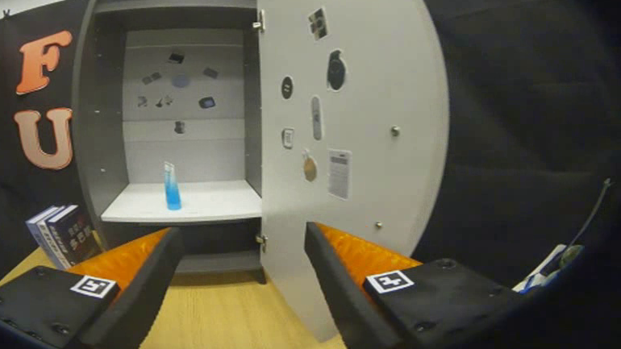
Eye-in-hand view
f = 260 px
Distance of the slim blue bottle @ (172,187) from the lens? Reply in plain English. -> The camera is 541 millimetres from the slim blue bottle @ (172,187).
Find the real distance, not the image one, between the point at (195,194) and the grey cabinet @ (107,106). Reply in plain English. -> roughly 346 millimetres
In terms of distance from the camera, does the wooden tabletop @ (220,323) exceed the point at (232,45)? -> no
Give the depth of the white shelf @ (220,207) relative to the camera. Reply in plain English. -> Maybe 581 millimetres.
